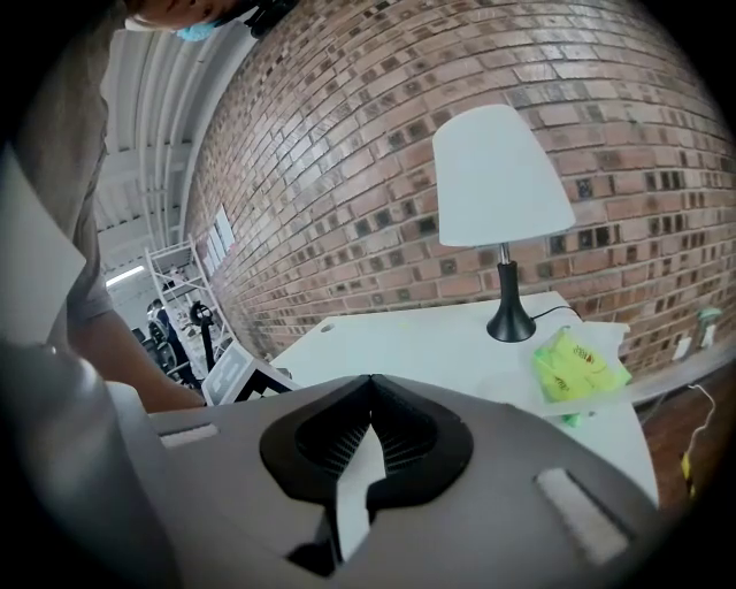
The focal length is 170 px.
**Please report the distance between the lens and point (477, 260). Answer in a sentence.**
The camera is separated from point (477, 260) by 15.4 in.

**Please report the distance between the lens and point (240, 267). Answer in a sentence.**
The camera is separated from point (240, 267) by 40.5 in.

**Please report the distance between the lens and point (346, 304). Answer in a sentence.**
The camera is separated from point (346, 304) by 26.2 in.

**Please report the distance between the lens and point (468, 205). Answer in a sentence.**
The camera is separated from point (468, 205) by 7.3 in.

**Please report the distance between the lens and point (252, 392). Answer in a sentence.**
The camera is separated from point (252, 392) by 4.5 in.

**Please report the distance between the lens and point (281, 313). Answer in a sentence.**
The camera is separated from point (281, 313) by 37.9 in.

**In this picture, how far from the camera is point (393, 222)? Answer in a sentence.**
From the lens, point (393, 222) is about 17.9 in away.

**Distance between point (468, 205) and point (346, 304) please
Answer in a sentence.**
The vector from point (468, 205) to point (346, 304) has a length of 21.5 in.

